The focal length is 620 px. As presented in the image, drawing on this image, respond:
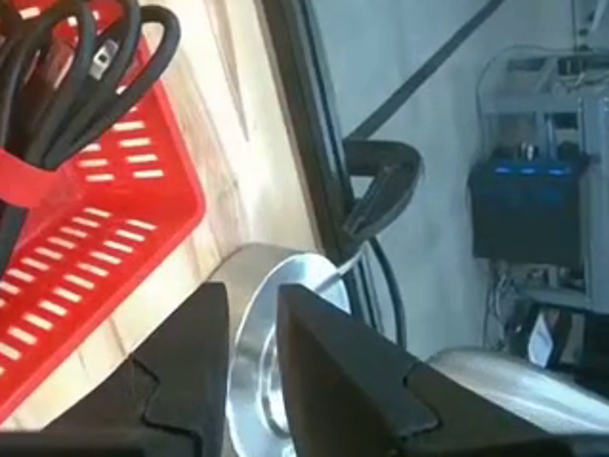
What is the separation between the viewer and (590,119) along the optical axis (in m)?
3.110

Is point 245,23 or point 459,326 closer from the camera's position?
point 245,23

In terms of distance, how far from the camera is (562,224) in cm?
322.3

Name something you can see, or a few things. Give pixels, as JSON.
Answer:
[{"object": "red tie", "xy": [16, 180]}]

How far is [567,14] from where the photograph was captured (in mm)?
4774

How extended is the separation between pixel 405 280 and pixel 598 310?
1.323m

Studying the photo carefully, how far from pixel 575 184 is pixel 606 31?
7.768 feet

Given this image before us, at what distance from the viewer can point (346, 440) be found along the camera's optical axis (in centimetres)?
7.6

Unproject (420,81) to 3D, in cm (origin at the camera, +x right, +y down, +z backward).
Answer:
(47.8, -62.5, -271.7)

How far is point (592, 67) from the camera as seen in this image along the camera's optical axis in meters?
3.384

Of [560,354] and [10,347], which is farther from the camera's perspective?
[560,354]

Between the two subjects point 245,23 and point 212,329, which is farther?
point 245,23

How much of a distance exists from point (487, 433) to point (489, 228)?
3.456 metres

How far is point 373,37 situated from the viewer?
91.28 inches

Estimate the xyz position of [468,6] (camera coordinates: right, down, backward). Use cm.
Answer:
(77.6, -107.3, -311.4)

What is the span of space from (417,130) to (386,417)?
2740mm

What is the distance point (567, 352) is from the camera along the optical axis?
4029 millimetres

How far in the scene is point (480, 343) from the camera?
3726 millimetres
